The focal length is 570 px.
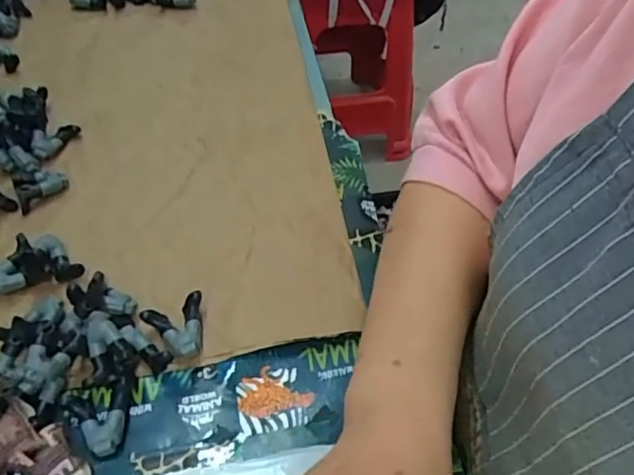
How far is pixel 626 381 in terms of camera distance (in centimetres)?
18.7

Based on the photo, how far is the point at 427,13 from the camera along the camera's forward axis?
135.0 centimetres

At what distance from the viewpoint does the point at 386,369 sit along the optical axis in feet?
0.905

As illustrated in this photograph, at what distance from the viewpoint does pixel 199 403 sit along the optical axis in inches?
13.77

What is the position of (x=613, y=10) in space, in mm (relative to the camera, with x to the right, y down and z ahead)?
(121, -93, 227)

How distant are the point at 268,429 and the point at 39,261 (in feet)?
0.632

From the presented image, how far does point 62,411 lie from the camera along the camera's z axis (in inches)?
13.44

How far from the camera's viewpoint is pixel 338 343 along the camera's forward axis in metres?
0.374

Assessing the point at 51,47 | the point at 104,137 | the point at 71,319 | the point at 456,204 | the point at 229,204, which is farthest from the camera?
the point at 51,47

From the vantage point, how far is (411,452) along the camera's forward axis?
0.247 meters

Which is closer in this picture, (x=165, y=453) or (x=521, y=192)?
(x=521, y=192)

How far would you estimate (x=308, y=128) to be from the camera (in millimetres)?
506

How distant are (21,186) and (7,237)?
51 mm

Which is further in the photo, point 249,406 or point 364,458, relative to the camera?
point 249,406

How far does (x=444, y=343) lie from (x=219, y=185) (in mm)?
248

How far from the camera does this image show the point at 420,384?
0.269 meters

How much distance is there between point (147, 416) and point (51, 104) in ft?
1.054

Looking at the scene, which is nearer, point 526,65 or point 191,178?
point 526,65

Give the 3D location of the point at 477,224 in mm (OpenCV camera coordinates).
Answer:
(91, -7, 321)

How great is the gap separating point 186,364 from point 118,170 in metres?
0.191

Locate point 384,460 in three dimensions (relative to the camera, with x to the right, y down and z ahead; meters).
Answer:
(0.029, 0.096, 0.245)

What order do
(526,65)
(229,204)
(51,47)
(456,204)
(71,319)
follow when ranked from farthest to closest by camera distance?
1. (51,47)
2. (229,204)
3. (71,319)
4. (456,204)
5. (526,65)

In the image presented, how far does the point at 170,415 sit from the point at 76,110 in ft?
1.018
